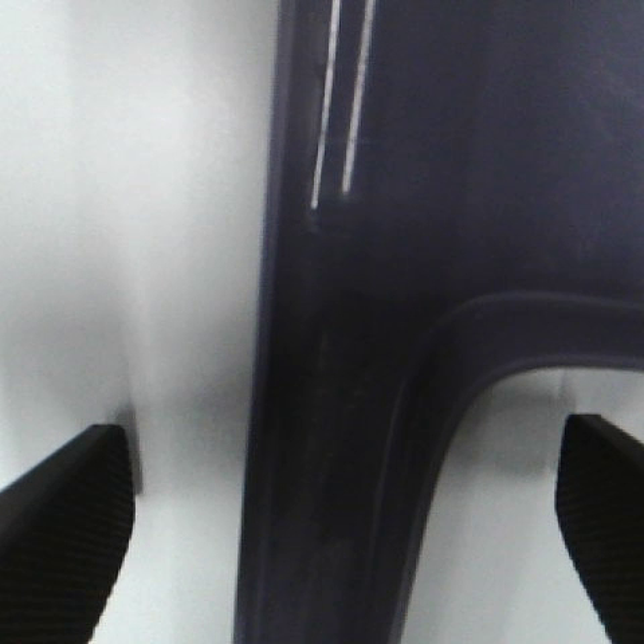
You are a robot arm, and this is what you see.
Current distance from fingertips to the handle at pixel (x=332, y=470) (inches)? Tell me briefly. Answer: 0.1 in in a straight line.
